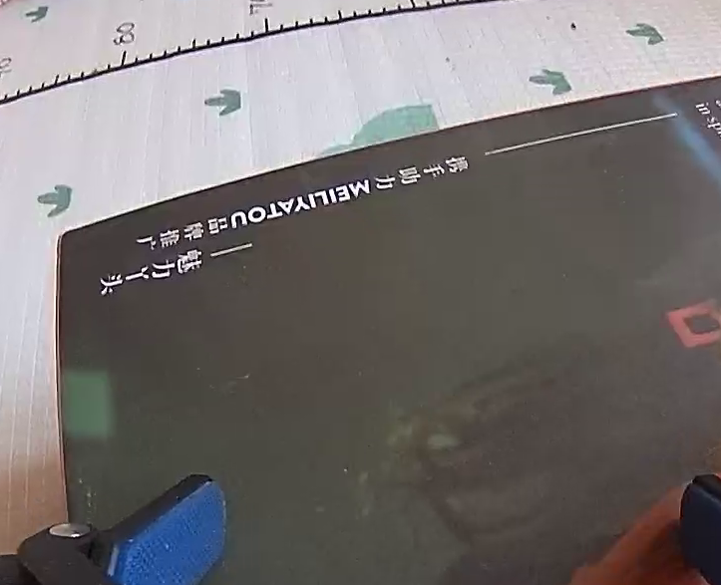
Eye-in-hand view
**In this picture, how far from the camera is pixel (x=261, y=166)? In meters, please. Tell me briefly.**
The camera is separated from pixel (x=261, y=166) by 0.391 m.

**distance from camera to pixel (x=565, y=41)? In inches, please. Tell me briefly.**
In camera coordinates, pixel (x=565, y=41) has a depth of 17.3 in.

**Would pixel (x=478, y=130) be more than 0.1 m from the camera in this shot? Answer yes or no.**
Yes

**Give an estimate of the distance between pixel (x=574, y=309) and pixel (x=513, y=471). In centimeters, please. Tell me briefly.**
The distance separating pixel (x=574, y=309) and pixel (x=513, y=471) is roughly 4.7 cm.

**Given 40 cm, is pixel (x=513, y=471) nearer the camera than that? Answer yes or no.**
Yes

